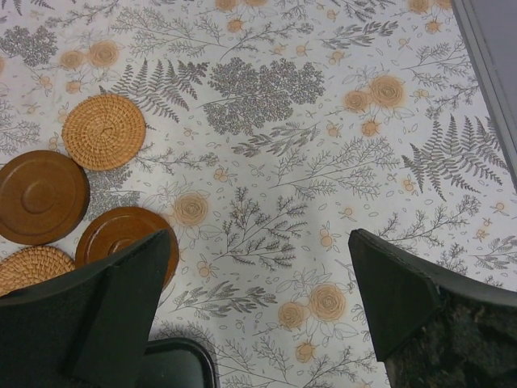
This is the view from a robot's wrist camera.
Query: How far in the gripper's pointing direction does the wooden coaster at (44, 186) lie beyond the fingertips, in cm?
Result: I'd say 15.8 centimeters.
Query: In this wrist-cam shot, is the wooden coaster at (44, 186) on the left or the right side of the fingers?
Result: Looks like left.
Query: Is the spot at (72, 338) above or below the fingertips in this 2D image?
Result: The spot at (72, 338) appears below the fingertips in the 2D image.
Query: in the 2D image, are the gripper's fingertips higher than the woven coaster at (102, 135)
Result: No.
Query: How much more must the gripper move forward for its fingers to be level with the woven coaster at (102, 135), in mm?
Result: The woven coaster at (102, 135) is 215 millimeters ahead.
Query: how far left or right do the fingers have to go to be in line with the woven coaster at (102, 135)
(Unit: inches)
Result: For the woven coaster at (102, 135): 7.4 inches to the left.
